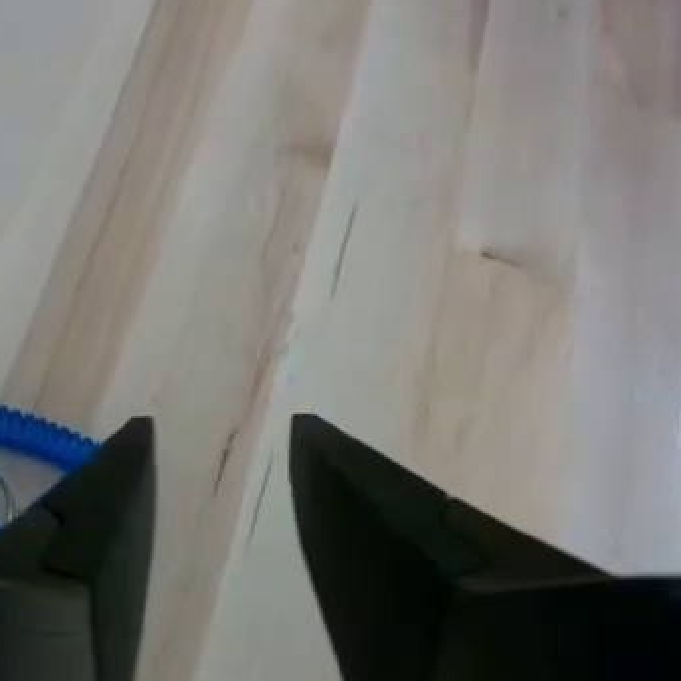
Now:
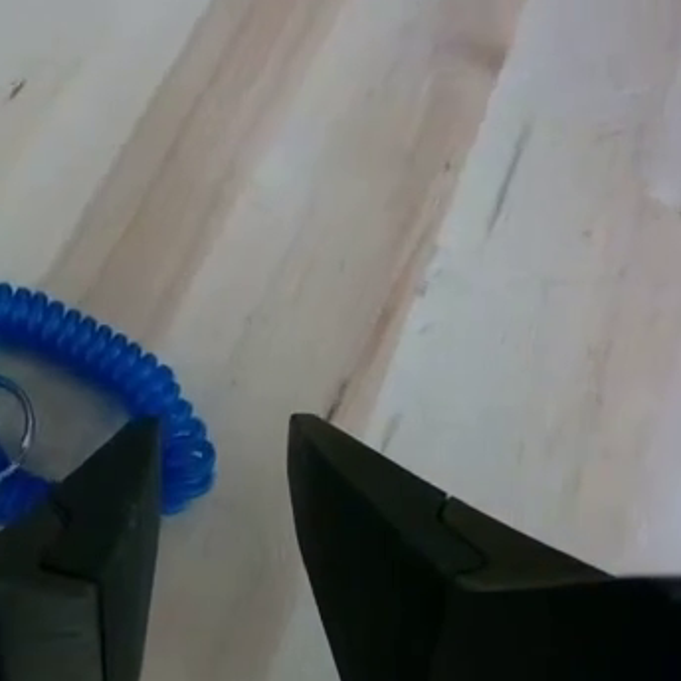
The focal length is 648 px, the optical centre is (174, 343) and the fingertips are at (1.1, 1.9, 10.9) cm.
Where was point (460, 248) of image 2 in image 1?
[310, 311]
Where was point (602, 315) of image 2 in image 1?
[425, 345]
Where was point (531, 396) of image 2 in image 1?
[375, 417]
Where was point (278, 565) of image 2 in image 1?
[202, 580]
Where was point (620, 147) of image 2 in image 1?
[431, 208]
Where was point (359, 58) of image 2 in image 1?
[219, 176]
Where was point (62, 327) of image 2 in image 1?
[22, 428]
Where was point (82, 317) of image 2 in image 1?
[35, 418]
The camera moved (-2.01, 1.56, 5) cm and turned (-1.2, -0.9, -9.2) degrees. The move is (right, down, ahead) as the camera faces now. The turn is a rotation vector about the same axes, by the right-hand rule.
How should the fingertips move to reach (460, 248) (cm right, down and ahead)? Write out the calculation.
Match in image 1: (310, 311)
Lens distortion: small
Corrected for the turn = (310, 311) rotated by (1.2, 0.9, 9.2) degrees = (325, 320)
Disparity in x = 325 - 460 = -135 px
Pixels from centre = 325 - 174 = 151 px
Depth = (focal length · move right - pixels from centre · move ahead) / disparity = (648 · (-2.01) - 151 · 5) / (-135) = (-1302.48 - 755) / (-135) = -2057.48 / (-135) = 15.2 cm
Right of the camera = (x - centre x) · depth / focal length = (460 - 174) · 15.2 / 648 = 6.7 cm
Down from the camera = (y - centre y) · depth / focal length = (248 - 343) · 15.2 / 648 = -2.2 cm
Offset = (right, down, depth) - fingertips = (6.7, -2.2, 15.2) - (1.1, 1.9, 10.9) = (5.6, -4.1, 4.3) cm
Is that point where the fingertips would close? no
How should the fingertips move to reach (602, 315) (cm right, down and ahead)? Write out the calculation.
Match in image 1: (425, 345)
Lens distortion: small
Corrected for the turn = (425, 345) rotated by (1.2, 0.9, 9.2) degrees = (434, 373)
Disparity in x = 434 - 602 = -168 px
Pixels from centre = 434 - 174 = 260 px
Depth = (focal length · move right - pixels from centre · move ahead) / disparity = (648 · (-2.01) - 260 · 5) / (-168) = (-1302.48 - 1300) / (-168) = -2602.48 / (-168) = 15.5 cm
Right of the camera ≈ 10.4 cm
Down from the camera ≈ -0.7 cm
Offset = (right, down, depth) - fingertips = (10.4, -0.7, 15.5) - (1.1, 1.9, 10.9) = (9.3, -2.6, 4.6) cm
Is that point where the fingertips would close? no
